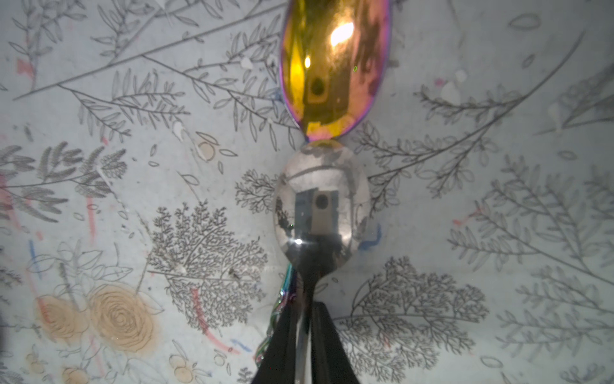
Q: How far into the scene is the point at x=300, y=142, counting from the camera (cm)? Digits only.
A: 8.5
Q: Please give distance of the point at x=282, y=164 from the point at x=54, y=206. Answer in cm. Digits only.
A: 11.6
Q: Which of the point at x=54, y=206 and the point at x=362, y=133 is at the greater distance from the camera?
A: point at x=54, y=206
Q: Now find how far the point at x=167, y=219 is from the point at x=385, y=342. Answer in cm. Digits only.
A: 11.3
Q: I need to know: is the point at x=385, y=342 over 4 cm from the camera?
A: Yes
